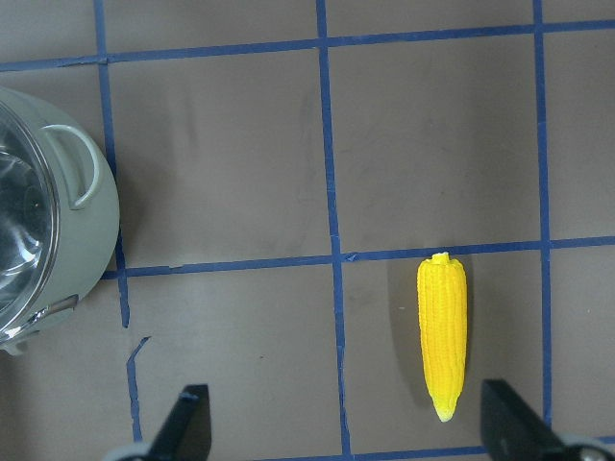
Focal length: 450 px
Looking through the back of a transparency of this image, is the lid at pixel <29, 220> on the left or right of the corn at pixel <440, 279>?
A. right B. left
=> A.
Were the wrist camera rolled upside down about its lens axis, would the corn at pixel <440, 279> show up to the left or right of the lid at pixel <29, 220>?
A. left B. right
=> A.
